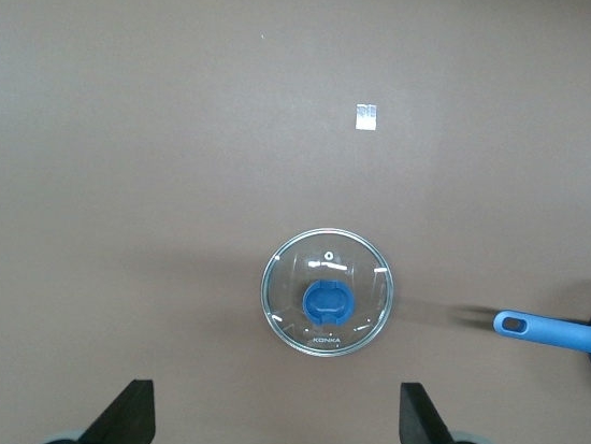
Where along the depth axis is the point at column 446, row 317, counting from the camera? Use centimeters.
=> Approx. 54.1 cm.
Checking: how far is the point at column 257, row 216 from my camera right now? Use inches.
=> Approx. 21.0 in.
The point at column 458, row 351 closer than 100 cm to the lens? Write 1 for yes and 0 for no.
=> 1
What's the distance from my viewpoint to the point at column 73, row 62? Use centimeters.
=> Approx. 51.8 cm.
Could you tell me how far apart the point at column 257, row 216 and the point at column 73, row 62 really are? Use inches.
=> Approx. 11.5 in.
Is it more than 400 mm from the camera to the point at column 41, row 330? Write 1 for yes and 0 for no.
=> 1
